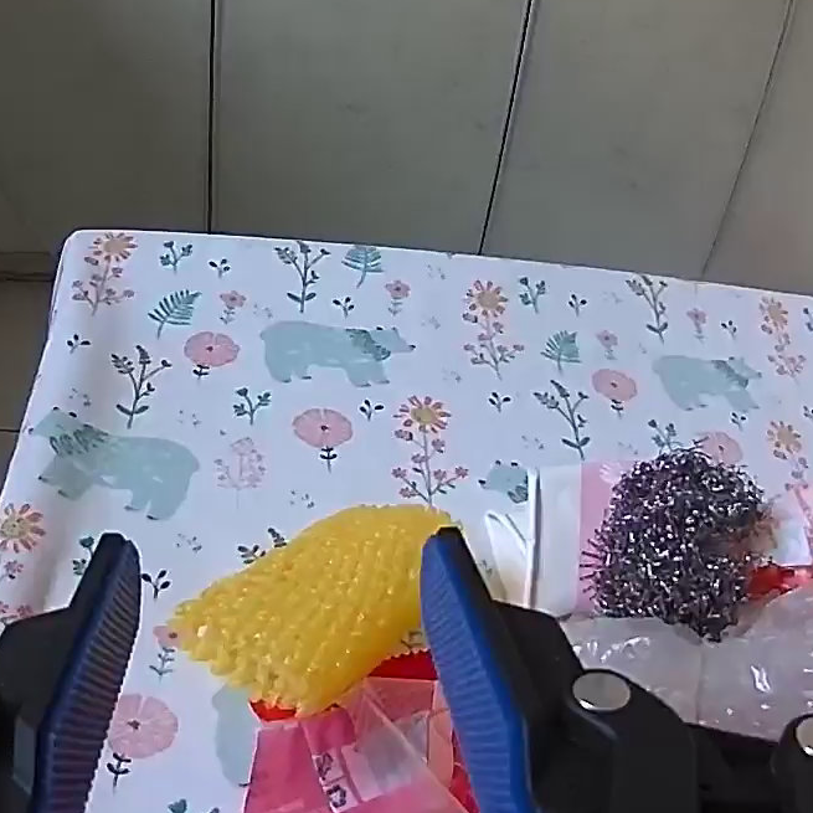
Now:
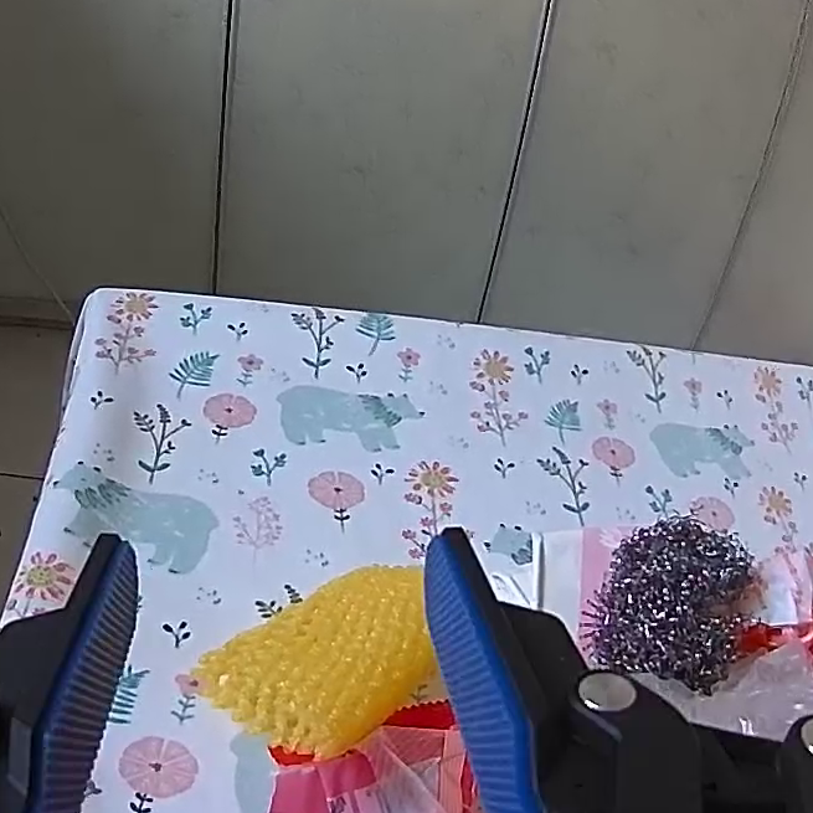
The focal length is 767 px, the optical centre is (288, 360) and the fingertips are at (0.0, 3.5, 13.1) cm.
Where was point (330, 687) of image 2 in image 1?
[309, 637]
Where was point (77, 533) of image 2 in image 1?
[51, 481]
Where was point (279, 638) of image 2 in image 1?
[259, 585]
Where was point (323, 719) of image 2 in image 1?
[301, 672]
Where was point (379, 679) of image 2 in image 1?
[361, 628]
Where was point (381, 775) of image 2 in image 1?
[364, 732]
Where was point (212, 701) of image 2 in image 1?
[191, 654]
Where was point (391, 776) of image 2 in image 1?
[375, 733]
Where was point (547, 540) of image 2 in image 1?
[545, 476]
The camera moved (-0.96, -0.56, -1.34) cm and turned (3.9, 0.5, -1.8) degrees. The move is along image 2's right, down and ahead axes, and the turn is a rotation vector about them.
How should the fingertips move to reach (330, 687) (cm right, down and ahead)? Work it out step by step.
In image 1: (309, 637)
Lens distortion: large, but it mostly cancels out here
Without the rotation = (309, 637) rotated by (-3.9, -0.5, 1.8) degrees = (293, 698)
Disparity in x = 293 - 330 = -37 px
Pixels from centre = 293 - 288 = 5 px
Depth = (focal length * move right - pixels from centre * move ahead) / disparity = (767 * (-0.96) - 5 * (-1.34)) / (-37) = (-736.32 - (-6.7)) / (-37) = -729.62 / (-37) = 19.7 cm
Right of the camera ≈ 1.2 cm
Down from the camera ≈ 9.0 cm
Offset = (right, down, depth) - fingertips = (1.2, 9.0, 19.7) - (0.0, 3.5, 13.1) = (1.2, 5.5, 6.6) cm
Would closing now pinch that exact spot? no
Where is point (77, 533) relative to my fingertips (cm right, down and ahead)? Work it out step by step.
In image 1: (51, 481)
Lens distortion: small
Without the rotation = (51, 481) rotated by (-3.9, -0.5, 1.8) degrees = (36, 528)
Disparity in x = 36 - 77 = -41 px
Pixels from centre = 36 - 288 = -252 px
Depth = (focal length * move right - pixels from centre * move ahead) / disparity = (767 * (-0.96) - (-252) * (-1.34)) / (-41) = (-736.32 - 337.68) / (-41) = -1074 / (-41) = 26.2 cm
Right of the camera ≈ -7.5 cm
Down from the camera ≈ 6.1 cm
Offset = (right, down, depth) - fingertips = (-7.5, 6.1, 26.2) - (0.0, 3.5, 13.1) = (-7.5, 2.6, 13.1) cm
Would closing now pinch that exact spot? no
